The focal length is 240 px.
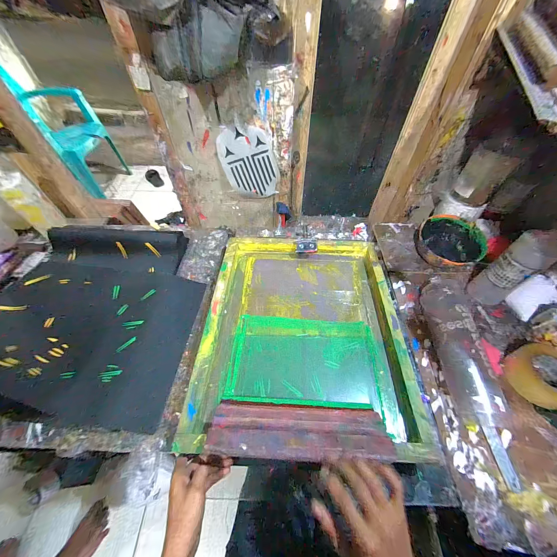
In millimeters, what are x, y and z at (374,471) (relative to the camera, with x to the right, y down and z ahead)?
(130, 261, 320)

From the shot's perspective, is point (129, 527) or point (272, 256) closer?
point (272, 256)

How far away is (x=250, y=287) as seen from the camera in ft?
2.210

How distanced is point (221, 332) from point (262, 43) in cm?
65.9

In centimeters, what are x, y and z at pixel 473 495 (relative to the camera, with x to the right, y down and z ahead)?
(34.9, 38.9, 42.4)

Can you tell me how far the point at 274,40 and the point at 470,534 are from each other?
1022mm

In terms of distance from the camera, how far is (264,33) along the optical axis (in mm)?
507

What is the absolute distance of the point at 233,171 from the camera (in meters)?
0.741

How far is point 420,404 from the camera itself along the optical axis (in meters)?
0.456

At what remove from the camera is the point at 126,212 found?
114.9 centimetres

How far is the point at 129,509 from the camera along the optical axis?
86.1 centimetres

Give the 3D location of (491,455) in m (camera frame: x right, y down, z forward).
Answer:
(0.413, 0.342, 0.459)

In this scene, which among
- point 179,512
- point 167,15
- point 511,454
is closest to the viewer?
point 179,512

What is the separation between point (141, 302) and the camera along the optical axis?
64.0cm

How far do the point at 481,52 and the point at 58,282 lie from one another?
118.3 centimetres

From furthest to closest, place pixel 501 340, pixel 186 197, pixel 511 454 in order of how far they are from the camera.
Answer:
pixel 186 197 → pixel 501 340 → pixel 511 454

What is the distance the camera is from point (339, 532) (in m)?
0.297

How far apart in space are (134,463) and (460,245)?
1373 millimetres

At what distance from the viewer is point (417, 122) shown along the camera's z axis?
2.321ft

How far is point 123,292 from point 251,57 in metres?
0.659

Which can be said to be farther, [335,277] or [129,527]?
[129,527]

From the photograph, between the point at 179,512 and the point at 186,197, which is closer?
the point at 179,512

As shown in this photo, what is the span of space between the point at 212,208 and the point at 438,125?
0.742 meters
